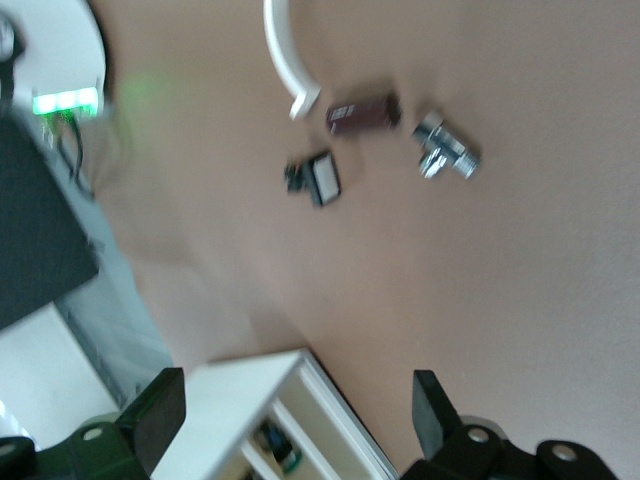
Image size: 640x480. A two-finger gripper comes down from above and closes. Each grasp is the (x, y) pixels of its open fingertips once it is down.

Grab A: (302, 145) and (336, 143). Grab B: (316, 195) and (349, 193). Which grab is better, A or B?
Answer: B

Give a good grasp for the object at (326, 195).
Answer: [[311, 141], [341, 206]]

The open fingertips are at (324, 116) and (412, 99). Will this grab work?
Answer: Yes

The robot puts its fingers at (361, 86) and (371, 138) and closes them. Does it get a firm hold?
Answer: Yes

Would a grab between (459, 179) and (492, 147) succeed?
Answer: Yes

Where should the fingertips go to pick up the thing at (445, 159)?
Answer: [[419, 176], [466, 125]]

